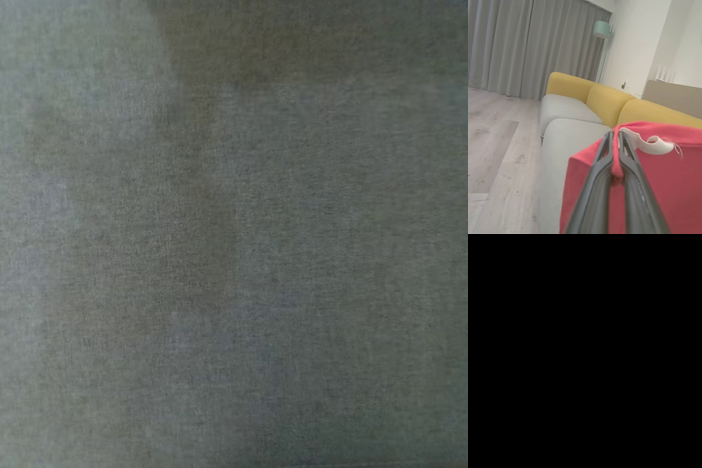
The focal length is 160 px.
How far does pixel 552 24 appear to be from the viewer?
3106mm

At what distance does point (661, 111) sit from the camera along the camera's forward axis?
3.287 feet

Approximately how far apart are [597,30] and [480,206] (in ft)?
9.380

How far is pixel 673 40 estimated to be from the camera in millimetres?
1629

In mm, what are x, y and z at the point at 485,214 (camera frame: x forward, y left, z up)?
(794, 464, -457)

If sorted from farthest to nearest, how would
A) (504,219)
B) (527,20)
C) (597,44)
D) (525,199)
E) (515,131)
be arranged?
(597,44), (527,20), (515,131), (525,199), (504,219)

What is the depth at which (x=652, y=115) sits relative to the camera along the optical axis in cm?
104.6

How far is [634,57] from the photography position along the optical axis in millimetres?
2037

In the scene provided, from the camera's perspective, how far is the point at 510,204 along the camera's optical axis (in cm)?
87.1

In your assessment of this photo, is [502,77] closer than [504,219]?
No

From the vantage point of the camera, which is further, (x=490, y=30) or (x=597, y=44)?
(x=597, y=44)

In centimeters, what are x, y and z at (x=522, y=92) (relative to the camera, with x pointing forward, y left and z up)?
(330.7, 116.5, 45.8)

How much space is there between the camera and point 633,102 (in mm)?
1369

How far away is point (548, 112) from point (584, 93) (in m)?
1.157

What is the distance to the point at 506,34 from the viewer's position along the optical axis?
2977mm

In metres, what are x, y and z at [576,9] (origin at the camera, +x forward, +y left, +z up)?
(3.125, 0.156, 2.045)

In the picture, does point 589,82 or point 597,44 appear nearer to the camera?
point 589,82

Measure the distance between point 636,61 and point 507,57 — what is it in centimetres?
230.8

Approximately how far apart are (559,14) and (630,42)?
1.613 meters

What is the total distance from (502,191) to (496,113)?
4.707 ft

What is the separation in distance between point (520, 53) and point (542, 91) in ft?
2.444

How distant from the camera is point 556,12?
10.063ft

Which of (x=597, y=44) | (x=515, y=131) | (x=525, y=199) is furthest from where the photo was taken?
(x=597, y=44)
